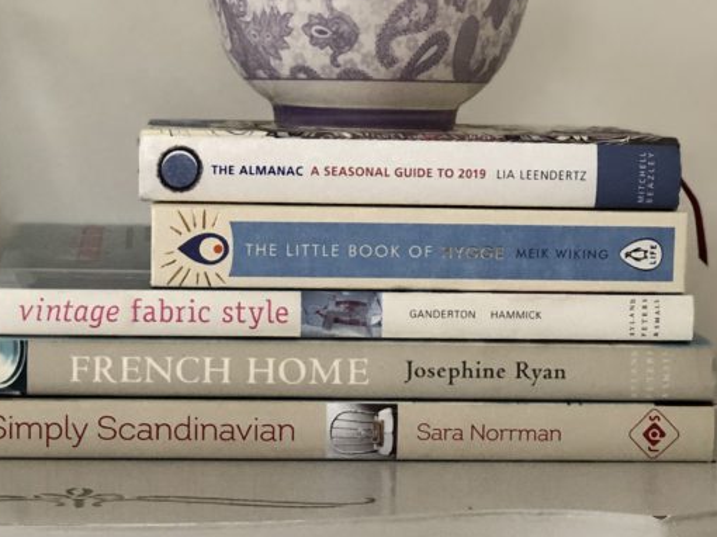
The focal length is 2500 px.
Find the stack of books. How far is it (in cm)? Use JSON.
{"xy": [353, 305], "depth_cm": 86.5}
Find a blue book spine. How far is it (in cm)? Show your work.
Location: (415, 249)
Opposite edges: (152, 245), (683, 253)
Size in pixels = √((683 − 152)² + (253 − 245)²) = 531 px
Physical size ≈ 18.4 cm
Distance from the camera = focal length × physical size / size in pixels = 2500 × 18.4 / 531 = 86.6 cm
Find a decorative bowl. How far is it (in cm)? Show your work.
Location: (366, 17)
Opposite edges: (217, 14), (519, 20)
Size in pixels = √((519 − 217)² + (20 − 14)²) = 302 px
Physical size ≈ 11.1 cm
Distance from the camera = focal length × physical size / size in pixels = 2500 × 11.1 / 302 = 91.9 cm
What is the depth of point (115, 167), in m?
1.11
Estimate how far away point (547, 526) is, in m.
0.80
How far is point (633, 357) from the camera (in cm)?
86.7
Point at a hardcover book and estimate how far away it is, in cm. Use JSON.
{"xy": [329, 430], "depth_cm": 86.1}
